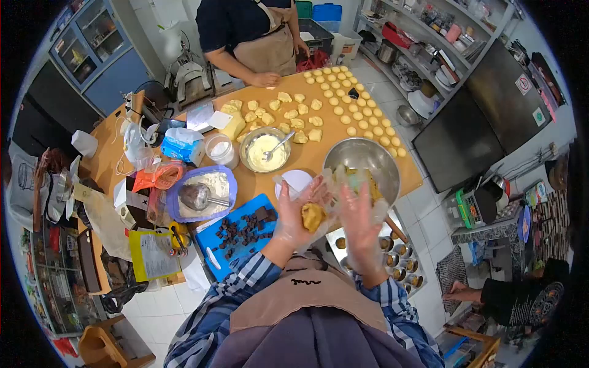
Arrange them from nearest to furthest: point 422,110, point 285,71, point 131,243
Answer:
1. point 131,243
2. point 285,71
3. point 422,110

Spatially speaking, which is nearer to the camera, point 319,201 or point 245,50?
point 319,201

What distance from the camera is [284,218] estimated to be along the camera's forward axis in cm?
34.0

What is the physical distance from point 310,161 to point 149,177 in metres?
0.533

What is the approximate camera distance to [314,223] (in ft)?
1.139

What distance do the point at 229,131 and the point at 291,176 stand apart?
31.0 centimetres

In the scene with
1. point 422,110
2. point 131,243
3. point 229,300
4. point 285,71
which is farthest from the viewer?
point 422,110

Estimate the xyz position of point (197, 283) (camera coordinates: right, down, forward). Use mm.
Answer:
(-336, 339, 525)

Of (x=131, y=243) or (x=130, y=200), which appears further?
(x=130, y=200)

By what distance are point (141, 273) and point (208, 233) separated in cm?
27.5

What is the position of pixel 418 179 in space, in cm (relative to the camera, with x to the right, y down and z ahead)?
(50.1, -2.4, 64.5)

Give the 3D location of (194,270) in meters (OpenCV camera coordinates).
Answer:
(-0.350, 0.296, 0.542)

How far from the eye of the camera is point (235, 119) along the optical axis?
0.692 metres

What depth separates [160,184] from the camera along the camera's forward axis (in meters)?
0.449

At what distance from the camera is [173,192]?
573mm

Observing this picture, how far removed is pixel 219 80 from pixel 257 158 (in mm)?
1430

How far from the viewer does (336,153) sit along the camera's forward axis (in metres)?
0.622

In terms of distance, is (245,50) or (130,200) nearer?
(130,200)

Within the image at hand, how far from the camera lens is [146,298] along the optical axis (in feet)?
3.303

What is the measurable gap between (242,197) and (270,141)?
22.3 centimetres

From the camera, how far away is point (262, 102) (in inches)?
29.23

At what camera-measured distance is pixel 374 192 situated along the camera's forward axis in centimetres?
58.3

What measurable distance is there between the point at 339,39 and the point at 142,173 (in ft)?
7.134
